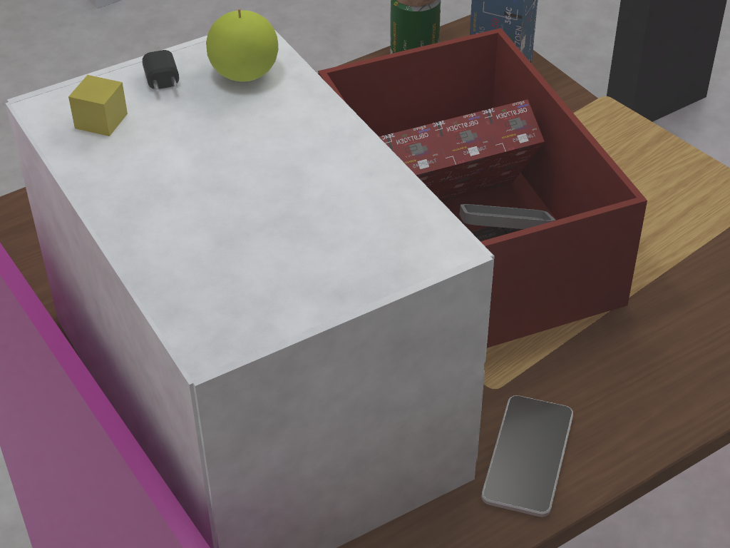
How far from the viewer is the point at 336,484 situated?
1.285 m

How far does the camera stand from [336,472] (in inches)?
50.07

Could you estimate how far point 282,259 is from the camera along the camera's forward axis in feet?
3.921

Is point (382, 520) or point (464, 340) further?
point (382, 520)

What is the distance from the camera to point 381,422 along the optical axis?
4.135 feet

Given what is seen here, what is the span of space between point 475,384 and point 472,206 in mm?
365

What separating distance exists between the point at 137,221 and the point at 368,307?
246 mm

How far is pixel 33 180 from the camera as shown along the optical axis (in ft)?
4.569

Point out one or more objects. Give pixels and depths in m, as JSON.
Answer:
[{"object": "plug", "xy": [160, 70], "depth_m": 1.369}, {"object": "tray", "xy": [503, 220], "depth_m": 1.526}]

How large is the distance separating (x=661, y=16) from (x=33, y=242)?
193.3 centimetres

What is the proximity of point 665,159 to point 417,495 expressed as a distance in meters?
0.687

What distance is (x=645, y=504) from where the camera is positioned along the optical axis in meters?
2.524

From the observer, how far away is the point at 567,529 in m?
1.376

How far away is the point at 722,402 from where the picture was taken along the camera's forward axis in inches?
58.86

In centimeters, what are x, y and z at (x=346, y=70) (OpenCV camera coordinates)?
(-2.4, -26.1, 168.4)

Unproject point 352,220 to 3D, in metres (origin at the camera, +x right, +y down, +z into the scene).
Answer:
(-0.012, -0.050, 1.233)

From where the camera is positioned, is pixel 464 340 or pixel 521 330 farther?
pixel 521 330

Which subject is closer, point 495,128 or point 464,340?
point 464,340
